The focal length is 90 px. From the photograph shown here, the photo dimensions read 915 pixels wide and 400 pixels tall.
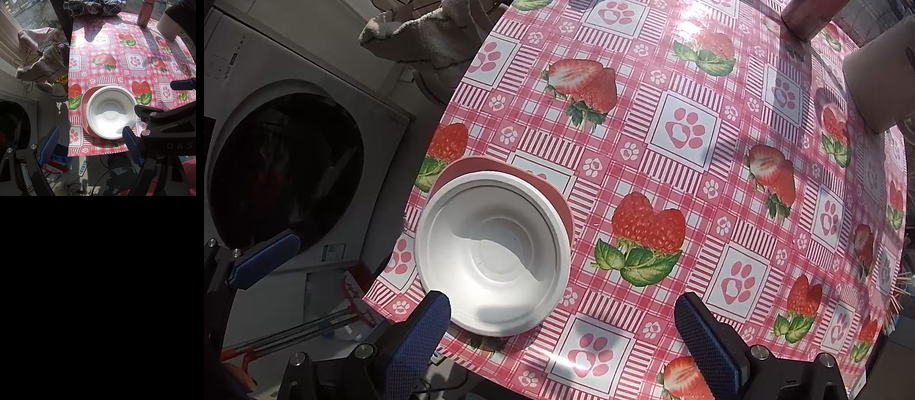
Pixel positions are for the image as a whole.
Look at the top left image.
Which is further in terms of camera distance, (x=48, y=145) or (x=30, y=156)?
(x=48, y=145)

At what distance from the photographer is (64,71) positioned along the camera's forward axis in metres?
0.504

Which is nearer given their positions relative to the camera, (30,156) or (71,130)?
(30,156)

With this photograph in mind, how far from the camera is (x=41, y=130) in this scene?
0.768 m

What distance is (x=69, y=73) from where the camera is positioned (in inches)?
11.83

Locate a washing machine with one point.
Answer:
(1, 129)

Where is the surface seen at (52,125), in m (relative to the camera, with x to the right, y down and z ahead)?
(-0.434, 0.267, 0.787)

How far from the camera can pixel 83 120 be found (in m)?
0.238

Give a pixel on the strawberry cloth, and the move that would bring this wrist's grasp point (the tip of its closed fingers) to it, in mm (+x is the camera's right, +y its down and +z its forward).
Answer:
[130, 63], offset (135, -172, 191)

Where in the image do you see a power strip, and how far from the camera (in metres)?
[83,167], 0.699 metres

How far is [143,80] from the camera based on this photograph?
305mm

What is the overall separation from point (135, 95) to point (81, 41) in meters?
0.311

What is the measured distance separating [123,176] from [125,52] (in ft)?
1.487

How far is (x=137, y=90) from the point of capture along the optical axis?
11.73 inches

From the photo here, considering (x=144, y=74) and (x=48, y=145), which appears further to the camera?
(x=144, y=74)

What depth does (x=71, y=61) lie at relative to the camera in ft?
1.026

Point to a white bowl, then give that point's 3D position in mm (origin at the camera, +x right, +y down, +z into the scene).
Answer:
[111, 112], at (38, 42, 259)

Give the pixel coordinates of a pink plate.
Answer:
(84,104)

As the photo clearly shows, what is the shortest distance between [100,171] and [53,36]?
115.8 cm

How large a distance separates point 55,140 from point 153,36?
601mm

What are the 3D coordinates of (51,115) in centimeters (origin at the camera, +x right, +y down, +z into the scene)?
(-44.8, 16.5, 80.8)

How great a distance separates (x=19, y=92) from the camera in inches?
28.66
